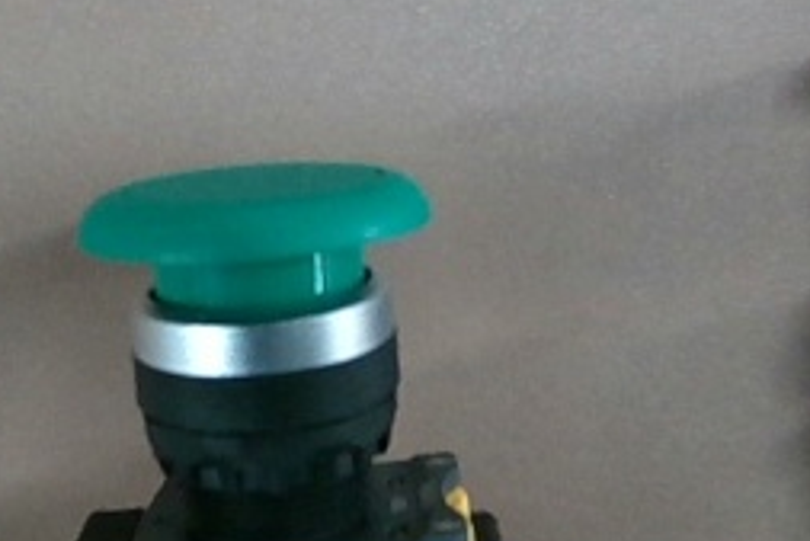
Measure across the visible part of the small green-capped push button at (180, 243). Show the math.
Actual size ≈ 3.1 cm
Edge pixels: (81, 243), (363, 243)
Size in pixels = 363 − 81 = 282 px
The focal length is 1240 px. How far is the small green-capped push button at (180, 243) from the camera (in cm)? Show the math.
Distance = focal length × actual size ÷ size in pixels = 1240 × 3.1 ÷ 282 = 13.6 cm
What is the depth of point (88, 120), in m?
0.198
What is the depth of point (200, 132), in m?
0.198
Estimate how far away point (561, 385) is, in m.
0.201
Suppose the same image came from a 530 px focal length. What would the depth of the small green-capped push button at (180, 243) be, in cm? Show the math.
Distance = focal length × actual size ÷ size in pixels = 530 × 3.1 ÷ 282 = 5.8 cm
